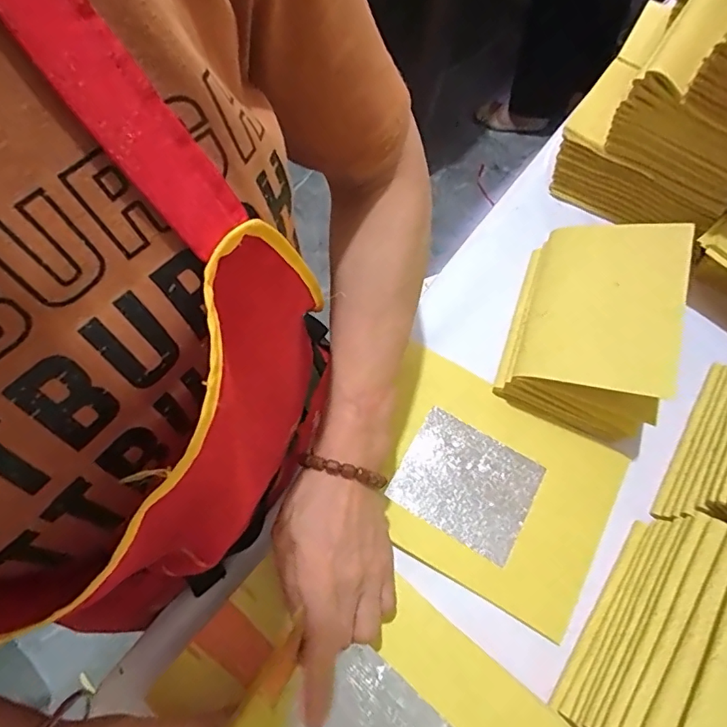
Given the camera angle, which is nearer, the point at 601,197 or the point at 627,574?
the point at 627,574

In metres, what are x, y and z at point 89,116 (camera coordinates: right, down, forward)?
(-0.074, -0.067, 0.140)

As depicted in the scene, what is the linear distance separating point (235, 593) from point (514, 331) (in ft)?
1.035

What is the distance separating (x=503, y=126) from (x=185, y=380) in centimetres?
192.9

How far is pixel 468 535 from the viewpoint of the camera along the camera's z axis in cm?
40.8

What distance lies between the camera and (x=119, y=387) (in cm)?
17.6

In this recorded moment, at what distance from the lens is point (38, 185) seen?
0.143 m

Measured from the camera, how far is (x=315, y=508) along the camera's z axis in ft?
1.009

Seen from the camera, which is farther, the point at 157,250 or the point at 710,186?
the point at 710,186

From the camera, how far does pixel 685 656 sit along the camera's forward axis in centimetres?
30.3

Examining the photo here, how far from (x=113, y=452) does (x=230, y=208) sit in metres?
0.097

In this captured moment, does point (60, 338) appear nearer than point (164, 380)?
Yes

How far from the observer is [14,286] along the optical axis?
0.475 feet

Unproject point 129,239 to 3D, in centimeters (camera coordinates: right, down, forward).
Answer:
(-7.4, -3.9, 16.4)

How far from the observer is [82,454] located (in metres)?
0.177

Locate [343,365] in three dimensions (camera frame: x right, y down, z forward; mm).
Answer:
(-13, 1, 328)

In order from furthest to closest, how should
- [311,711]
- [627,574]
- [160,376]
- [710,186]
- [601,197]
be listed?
[601,197], [710,186], [627,574], [311,711], [160,376]

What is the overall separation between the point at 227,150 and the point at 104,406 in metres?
0.097

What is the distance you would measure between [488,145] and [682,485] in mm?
1689

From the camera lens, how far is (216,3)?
17.6cm

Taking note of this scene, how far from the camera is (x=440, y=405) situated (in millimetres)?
448

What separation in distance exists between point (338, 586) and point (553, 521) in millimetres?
212

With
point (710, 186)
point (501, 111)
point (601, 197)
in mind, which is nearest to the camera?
point (710, 186)
